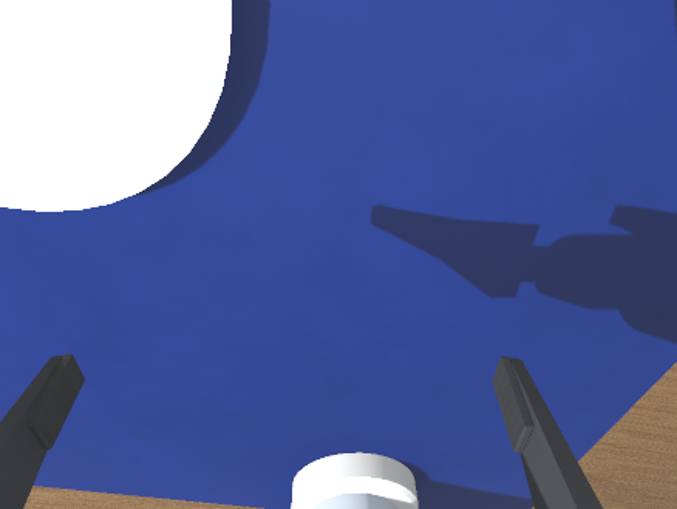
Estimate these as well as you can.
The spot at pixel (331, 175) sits 8.1 inches from the camera.
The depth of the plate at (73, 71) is 6.9 inches.
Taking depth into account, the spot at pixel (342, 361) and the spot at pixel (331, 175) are 4.7 inches apart.
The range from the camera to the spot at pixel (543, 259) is 9.3 inches.
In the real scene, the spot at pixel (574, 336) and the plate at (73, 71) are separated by 10.6 inches, point to point.
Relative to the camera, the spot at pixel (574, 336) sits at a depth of 10.7 inches.
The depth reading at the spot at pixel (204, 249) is 9.0 inches.
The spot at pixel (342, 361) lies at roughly 11.0 inches from the camera.
